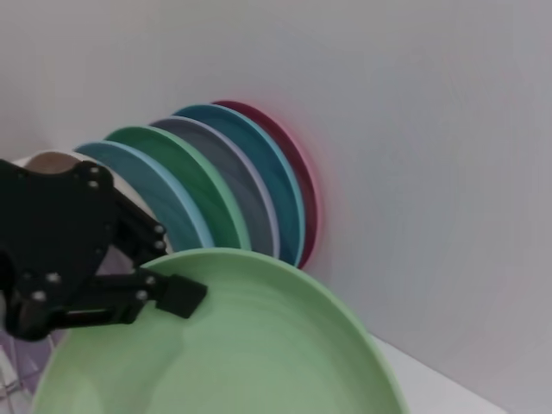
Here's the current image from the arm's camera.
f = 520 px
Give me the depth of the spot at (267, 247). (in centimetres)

41.4 centimetres

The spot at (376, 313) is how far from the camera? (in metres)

0.488 metres

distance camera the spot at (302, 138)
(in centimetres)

45.6 centimetres

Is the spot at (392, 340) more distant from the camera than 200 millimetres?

Yes

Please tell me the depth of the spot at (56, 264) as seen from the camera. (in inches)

9.1 inches

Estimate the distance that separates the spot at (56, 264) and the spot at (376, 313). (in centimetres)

32.7 centimetres

